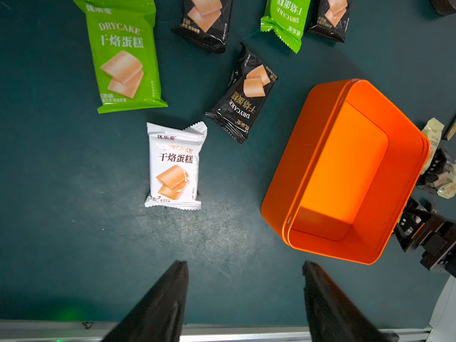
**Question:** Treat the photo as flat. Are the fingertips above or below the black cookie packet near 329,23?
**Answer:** below

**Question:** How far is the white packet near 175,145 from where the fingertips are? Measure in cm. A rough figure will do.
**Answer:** 13 centimeters

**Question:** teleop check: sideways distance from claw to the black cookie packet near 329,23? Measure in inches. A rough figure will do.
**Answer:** 4 inches right

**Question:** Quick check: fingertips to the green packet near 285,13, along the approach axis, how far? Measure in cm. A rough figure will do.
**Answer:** 17 centimeters

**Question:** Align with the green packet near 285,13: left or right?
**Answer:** right

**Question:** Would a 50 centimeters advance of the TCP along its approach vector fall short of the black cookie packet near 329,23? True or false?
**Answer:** false

